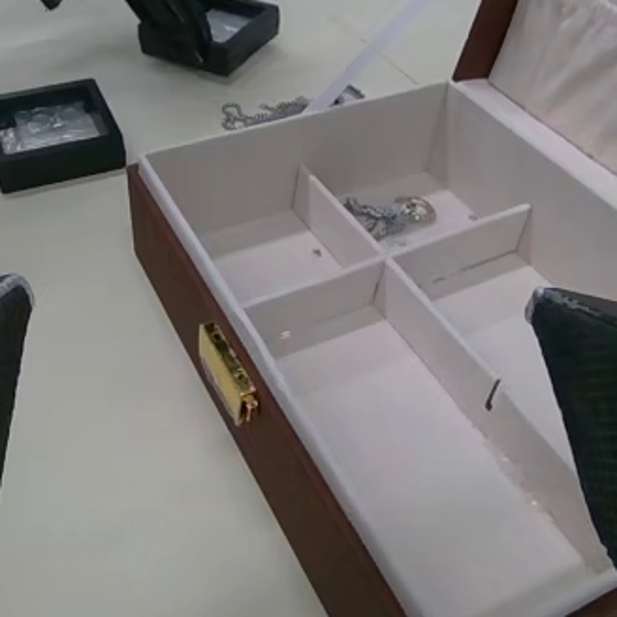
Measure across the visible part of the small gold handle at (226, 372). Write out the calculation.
True span ≈ 3.6 cm
Opposite edges: (201, 325), (250, 418)
Span in pixels = √((250 - 201)² + (418 - 325)²) = 105 px
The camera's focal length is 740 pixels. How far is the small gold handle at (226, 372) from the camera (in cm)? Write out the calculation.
Distance = focal length × true span / span in pixels = 740 × 3.6 / 105 = 25.4 cm
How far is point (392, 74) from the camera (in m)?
0.479
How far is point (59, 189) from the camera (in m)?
0.381
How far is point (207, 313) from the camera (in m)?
0.264
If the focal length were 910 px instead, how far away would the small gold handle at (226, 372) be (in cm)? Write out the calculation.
Distance = focal length × true span / span in pixels = 910 × 3.6 / 105 = 31.2 cm
